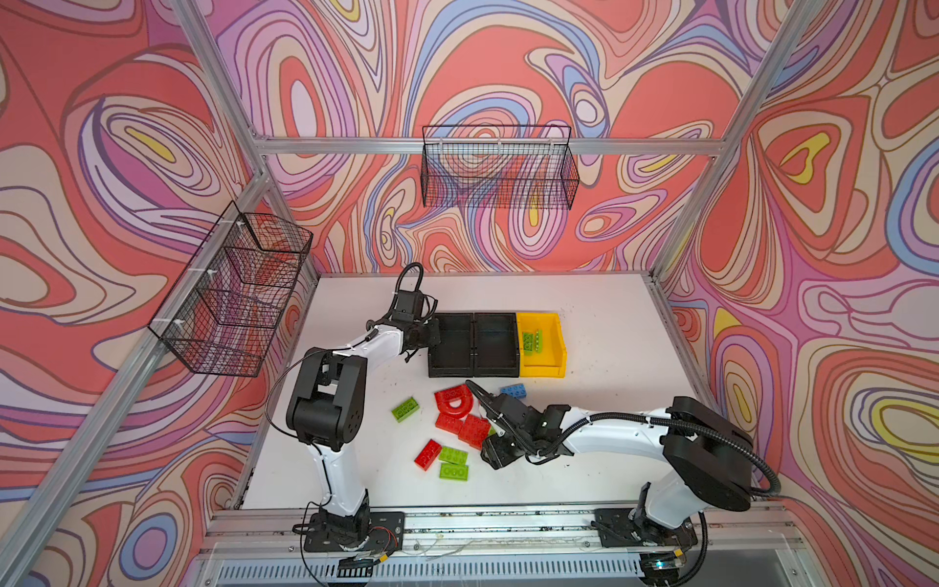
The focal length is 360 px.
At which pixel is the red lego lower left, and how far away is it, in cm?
(432, 449), 83.7 cm
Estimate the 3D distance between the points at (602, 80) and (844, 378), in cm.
78.3
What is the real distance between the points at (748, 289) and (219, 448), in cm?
128.4
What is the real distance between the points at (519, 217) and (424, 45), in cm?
51.6
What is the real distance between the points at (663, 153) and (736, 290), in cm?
40.8
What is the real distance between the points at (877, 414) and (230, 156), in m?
1.38
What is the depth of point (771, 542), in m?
0.74
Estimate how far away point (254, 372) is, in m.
0.69
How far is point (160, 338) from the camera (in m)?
0.60
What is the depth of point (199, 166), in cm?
75.3
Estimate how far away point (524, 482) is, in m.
0.81
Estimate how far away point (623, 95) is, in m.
0.87
